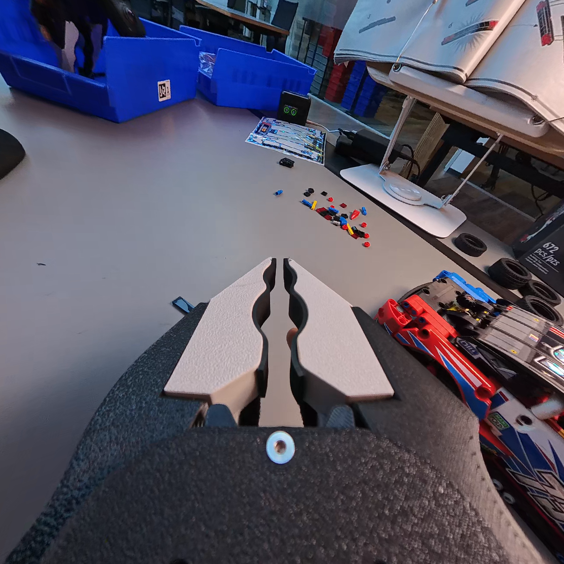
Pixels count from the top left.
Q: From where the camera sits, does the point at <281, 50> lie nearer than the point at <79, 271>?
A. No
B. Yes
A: A. No
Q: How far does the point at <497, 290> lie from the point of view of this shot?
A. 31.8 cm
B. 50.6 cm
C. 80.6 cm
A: A. 31.8 cm
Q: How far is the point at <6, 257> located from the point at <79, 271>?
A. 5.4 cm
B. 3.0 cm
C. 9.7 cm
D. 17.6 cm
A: A. 5.4 cm
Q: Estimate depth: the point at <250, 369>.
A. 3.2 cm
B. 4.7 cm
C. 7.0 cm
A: C. 7.0 cm
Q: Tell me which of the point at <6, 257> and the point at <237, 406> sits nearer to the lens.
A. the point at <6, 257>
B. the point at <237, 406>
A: B. the point at <237, 406>
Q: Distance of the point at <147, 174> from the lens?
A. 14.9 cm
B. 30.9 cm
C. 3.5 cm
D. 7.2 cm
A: B. 30.9 cm
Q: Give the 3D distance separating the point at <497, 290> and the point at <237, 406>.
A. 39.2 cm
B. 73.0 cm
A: A. 39.2 cm
